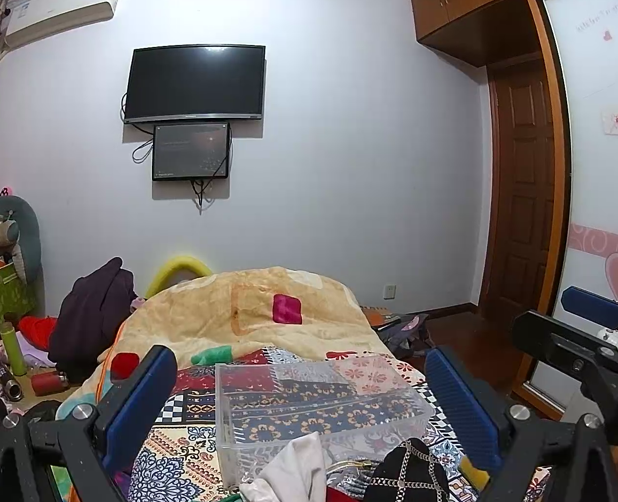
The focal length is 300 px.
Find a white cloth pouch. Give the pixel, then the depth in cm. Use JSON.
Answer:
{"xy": [296, 489], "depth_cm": 19.7}

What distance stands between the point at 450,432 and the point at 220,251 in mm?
1422

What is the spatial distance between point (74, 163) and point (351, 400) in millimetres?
1697

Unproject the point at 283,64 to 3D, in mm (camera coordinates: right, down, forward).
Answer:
(-139, -1053, 1455)

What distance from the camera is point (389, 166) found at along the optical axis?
1.766 m

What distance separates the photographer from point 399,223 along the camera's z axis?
6.123 feet

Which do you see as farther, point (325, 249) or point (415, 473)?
point (325, 249)

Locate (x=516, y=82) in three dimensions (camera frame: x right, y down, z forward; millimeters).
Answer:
(1532, -1260, 1564)

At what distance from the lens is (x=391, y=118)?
1.709m

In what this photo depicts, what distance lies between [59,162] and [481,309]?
3.067 meters

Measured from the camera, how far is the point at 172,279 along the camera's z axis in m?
1.474

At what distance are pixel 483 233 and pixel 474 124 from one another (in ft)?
2.801

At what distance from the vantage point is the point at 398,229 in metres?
1.871

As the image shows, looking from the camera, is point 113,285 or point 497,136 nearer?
point 113,285

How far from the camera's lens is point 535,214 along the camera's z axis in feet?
5.206

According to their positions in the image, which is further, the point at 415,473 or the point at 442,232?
the point at 442,232

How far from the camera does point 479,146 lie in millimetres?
1975

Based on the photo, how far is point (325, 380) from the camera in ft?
1.415
